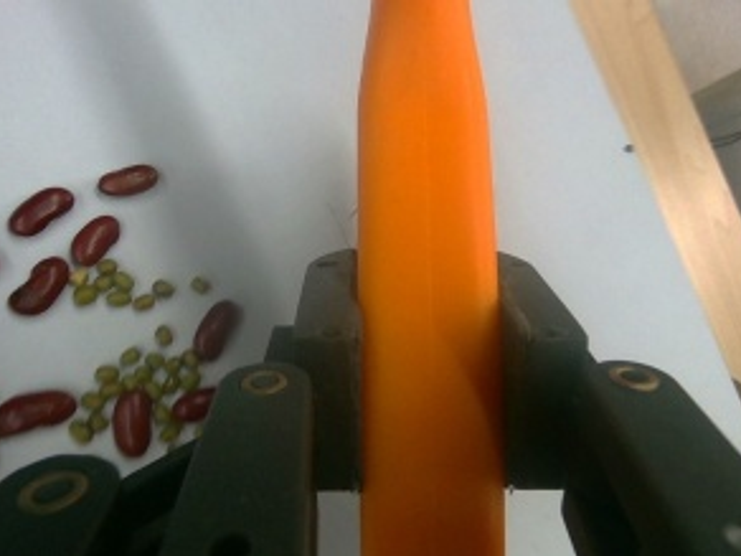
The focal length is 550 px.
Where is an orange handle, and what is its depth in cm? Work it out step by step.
Pixel: (425, 239)
Endpoints: (361, 305), (496, 303)
Size in pixels = sqrt((496 - 361)^2 + (305 - 303)^2) = 135 px
Actual size: about 2.0 cm
Depth = focal length * actual size / size in pixels = 550 * 2.0 / 135 = 8.1 cm
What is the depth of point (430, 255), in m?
0.079
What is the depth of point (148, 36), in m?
0.156
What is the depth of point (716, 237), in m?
0.304
